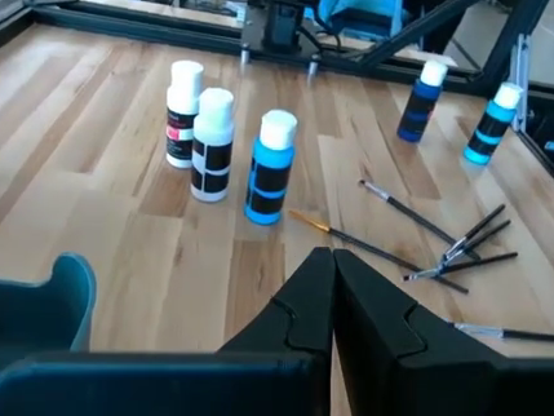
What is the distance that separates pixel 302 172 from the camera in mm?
446

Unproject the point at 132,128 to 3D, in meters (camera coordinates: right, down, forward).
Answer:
(-0.156, -0.086, 0.457)

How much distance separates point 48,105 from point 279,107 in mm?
268

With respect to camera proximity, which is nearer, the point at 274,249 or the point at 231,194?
the point at 274,249

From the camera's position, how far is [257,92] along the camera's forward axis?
57.3cm

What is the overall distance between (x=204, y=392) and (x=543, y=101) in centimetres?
83.3

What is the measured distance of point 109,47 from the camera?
60.4 cm

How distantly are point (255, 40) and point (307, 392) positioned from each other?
2.219ft

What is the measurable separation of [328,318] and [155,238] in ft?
0.964

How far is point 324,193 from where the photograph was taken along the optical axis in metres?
0.426

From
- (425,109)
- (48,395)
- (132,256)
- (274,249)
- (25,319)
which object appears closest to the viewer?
(48,395)

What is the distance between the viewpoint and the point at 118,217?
1.161 feet

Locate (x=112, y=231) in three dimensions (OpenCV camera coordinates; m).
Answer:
(-0.131, 0.019, 0.342)

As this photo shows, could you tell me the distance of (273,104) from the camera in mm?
554

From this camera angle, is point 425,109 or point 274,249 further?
point 425,109

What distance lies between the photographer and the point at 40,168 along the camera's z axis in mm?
384

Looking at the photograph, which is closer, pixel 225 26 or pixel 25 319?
pixel 25 319

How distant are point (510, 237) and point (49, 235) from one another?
1.394 feet

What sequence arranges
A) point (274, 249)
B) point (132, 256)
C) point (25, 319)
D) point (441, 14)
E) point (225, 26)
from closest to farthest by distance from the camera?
1. point (25, 319)
2. point (132, 256)
3. point (274, 249)
4. point (441, 14)
5. point (225, 26)

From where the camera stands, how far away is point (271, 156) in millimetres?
329

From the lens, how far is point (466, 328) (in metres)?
0.322

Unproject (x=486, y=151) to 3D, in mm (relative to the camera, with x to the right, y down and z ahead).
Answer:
(262, -70, 508)

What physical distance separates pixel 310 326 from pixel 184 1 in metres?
2.994
